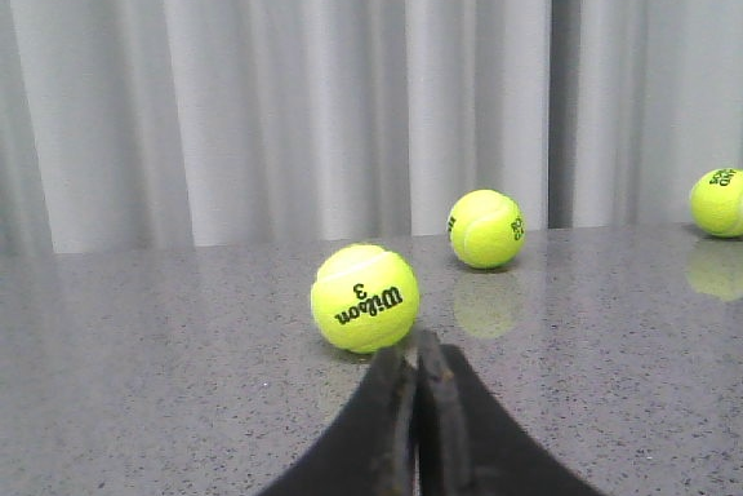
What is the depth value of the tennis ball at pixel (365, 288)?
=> 37.4 centimetres.
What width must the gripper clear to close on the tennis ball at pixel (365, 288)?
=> 6.6 centimetres.
